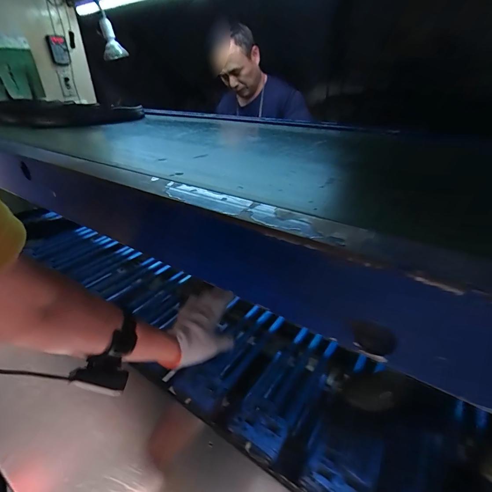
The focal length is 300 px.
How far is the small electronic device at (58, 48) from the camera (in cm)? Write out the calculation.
Endpoints: (54, 35), (64, 66)
True span ~ 13.5 cm
Apparent span = sqrt((64 - 54)**2 + (66 - 35)**2) = 33 px
Distance from the camera = focal length * true span / apparent span = 300 * 13.5 / 33 = 122.7 cm
